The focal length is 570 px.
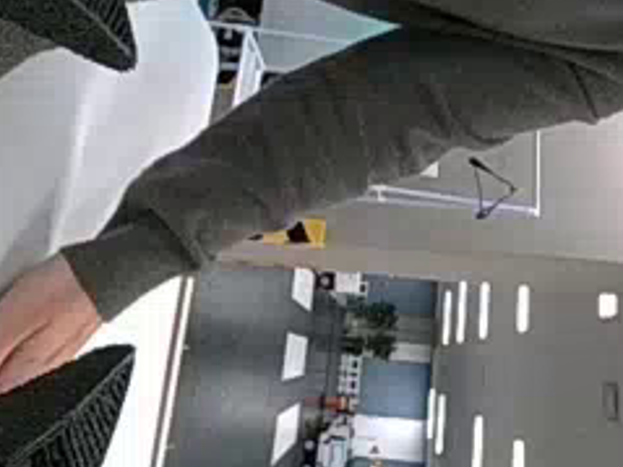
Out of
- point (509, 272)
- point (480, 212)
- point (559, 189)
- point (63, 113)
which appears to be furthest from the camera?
point (509, 272)

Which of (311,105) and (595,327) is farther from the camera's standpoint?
(595,327)

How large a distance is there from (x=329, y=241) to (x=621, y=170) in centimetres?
120.0

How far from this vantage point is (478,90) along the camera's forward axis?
490 mm

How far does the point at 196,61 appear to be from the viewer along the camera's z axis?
658 millimetres

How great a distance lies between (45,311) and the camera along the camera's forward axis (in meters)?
0.36

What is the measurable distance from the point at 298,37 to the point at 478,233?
3.765ft

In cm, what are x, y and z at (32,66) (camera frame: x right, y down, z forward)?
(-18.0, -10.8, 37.4)

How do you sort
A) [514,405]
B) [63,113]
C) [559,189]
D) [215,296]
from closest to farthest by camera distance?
[63,113] → [559,189] → [215,296] → [514,405]

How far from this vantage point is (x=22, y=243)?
0.39m

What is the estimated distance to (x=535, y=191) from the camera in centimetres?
210.6

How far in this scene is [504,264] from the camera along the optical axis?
2342 millimetres

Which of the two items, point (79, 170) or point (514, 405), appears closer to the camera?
point (79, 170)

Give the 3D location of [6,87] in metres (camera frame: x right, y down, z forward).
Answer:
(-0.185, -0.089, 0.354)

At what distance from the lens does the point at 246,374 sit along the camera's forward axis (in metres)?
4.80

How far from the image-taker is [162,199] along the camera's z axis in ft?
1.36

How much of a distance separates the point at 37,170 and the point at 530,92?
0.41 meters

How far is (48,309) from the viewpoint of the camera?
365 mm

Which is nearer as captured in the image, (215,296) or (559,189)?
(559,189)

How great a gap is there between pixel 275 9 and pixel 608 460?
3609 mm

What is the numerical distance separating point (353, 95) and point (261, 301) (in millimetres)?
4727

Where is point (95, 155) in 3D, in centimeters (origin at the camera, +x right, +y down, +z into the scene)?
(-17.1, -6.3, 46.1)

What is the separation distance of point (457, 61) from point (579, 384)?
4628 millimetres
